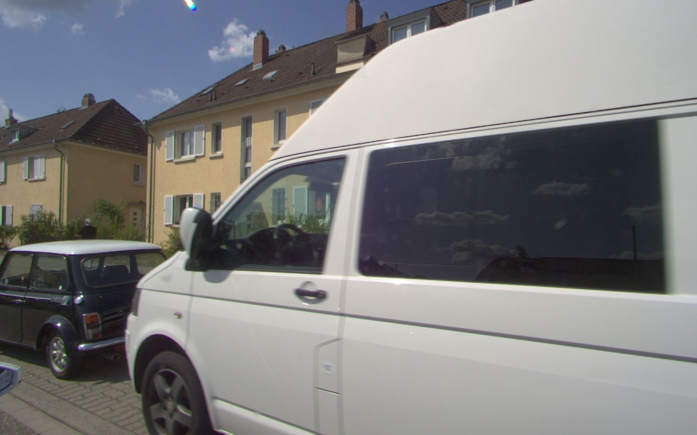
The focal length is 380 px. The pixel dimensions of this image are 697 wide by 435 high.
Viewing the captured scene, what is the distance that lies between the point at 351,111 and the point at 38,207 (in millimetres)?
28478

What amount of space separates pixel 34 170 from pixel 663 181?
31.1m

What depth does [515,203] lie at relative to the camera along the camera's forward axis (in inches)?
56.2

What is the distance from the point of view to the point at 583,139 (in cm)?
136

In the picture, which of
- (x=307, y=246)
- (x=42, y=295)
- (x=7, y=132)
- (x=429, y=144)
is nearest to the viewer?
(x=429, y=144)

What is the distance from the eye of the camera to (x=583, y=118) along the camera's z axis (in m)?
1.30

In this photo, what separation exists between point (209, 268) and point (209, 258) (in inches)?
2.7

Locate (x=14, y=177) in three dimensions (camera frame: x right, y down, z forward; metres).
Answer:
(-22.03, -2.54, 25.21)

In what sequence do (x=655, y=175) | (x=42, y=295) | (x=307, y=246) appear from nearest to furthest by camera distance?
(x=655, y=175) < (x=307, y=246) < (x=42, y=295)

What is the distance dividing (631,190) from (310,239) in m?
1.82

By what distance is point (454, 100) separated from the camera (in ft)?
5.57

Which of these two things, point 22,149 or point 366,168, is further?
point 22,149

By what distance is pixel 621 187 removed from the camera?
1273 mm

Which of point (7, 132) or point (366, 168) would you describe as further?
point (7, 132)

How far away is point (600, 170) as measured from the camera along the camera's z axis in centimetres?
133

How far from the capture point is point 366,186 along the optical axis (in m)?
1.82

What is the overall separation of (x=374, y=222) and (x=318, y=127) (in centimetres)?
70

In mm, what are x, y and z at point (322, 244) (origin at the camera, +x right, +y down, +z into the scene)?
(-127, 128, 1854)

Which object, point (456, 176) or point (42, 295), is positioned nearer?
point (456, 176)

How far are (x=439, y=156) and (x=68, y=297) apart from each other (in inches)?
160

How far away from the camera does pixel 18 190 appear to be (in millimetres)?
24877

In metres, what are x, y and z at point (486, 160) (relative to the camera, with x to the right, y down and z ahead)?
(0.57, -0.23, 1.56)

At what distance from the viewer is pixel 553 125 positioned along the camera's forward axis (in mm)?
1466
